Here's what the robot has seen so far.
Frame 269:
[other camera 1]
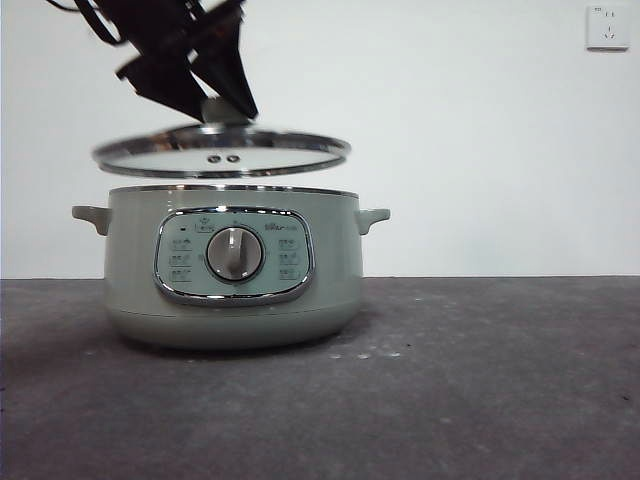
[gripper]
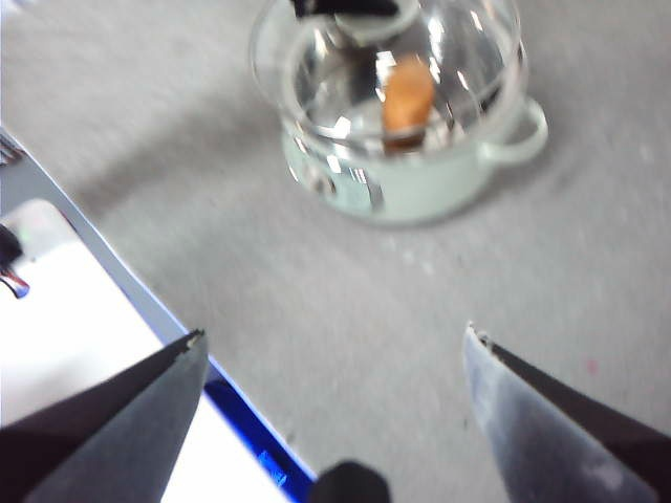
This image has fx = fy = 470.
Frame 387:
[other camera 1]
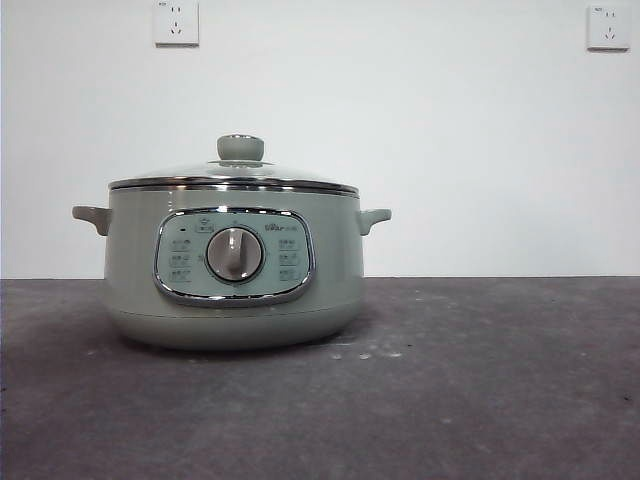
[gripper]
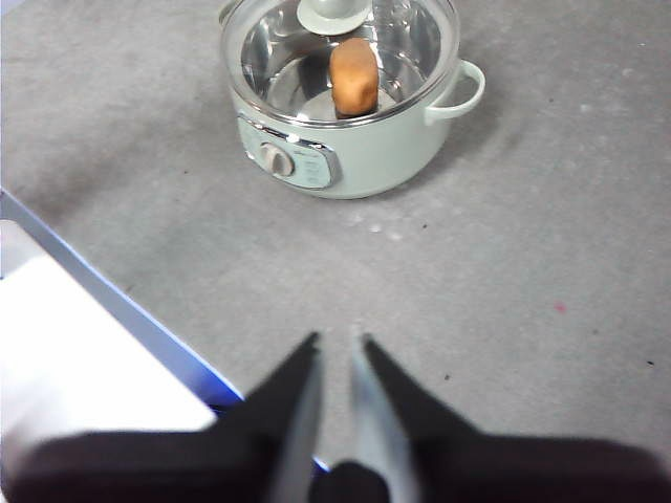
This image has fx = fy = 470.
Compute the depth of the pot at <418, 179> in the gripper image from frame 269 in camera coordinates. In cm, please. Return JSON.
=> {"result_cm": 42.6}
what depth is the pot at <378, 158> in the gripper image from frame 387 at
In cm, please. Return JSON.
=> {"result_cm": 46.4}
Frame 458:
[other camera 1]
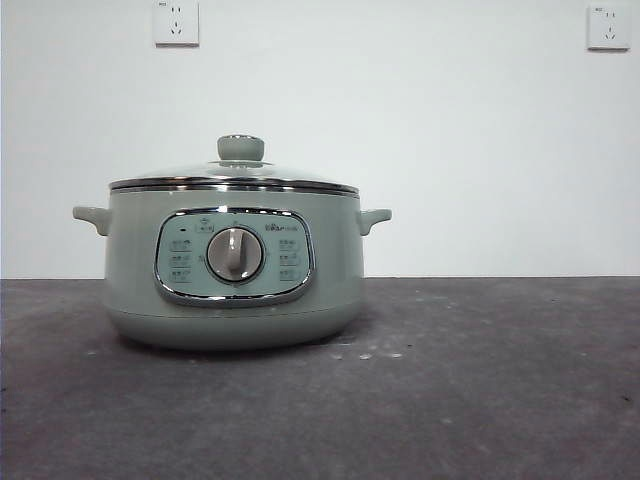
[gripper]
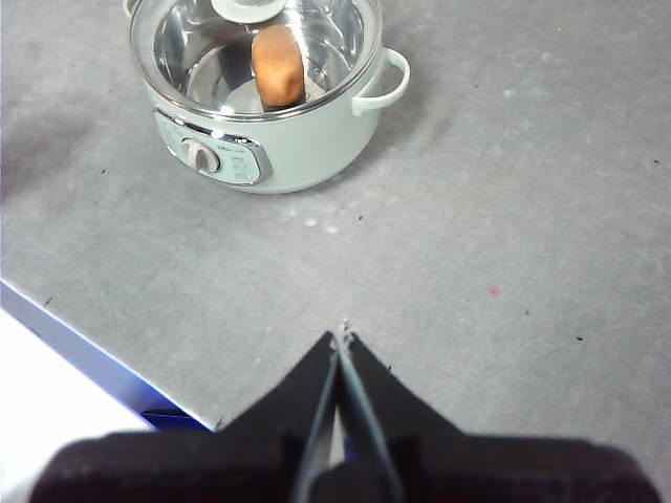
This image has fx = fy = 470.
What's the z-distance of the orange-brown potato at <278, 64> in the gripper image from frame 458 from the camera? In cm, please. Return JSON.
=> {"result_cm": 47.2}
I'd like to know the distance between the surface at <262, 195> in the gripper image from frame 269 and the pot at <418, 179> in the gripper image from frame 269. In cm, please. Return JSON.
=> {"result_cm": 20.8}
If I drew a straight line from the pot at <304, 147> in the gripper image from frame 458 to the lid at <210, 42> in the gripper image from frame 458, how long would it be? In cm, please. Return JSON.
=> {"result_cm": 18.8}
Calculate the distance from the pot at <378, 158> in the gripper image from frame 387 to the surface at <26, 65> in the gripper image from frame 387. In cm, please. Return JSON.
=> {"result_cm": 58.1}
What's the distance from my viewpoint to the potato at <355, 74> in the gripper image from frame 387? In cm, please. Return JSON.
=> {"result_cm": 49.1}
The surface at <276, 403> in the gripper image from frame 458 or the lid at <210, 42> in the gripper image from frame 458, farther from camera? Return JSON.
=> {"result": "lid at <210, 42> in the gripper image from frame 458"}
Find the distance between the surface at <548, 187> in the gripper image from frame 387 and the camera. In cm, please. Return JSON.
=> {"result_cm": 52.8}
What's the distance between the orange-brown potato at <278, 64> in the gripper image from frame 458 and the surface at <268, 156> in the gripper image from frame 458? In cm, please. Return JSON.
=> {"result_cm": 10.2}
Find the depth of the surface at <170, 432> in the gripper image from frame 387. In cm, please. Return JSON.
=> {"result_cm": 5.8}
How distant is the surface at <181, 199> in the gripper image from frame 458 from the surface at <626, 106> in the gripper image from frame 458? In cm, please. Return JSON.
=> {"result_cm": 53.9}
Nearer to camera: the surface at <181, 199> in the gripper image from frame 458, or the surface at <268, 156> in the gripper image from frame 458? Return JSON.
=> {"result": "surface at <268, 156> in the gripper image from frame 458"}
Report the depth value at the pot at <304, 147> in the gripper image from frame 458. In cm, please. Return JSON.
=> {"result_cm": 44.6}
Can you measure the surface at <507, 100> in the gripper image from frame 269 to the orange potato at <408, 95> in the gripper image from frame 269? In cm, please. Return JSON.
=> {"result_cm": 9.5}
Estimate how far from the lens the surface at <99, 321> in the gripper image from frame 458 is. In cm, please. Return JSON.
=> {"result_cm": 46.4}
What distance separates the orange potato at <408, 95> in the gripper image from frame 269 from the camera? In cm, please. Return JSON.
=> {"result_cm": 47.2}
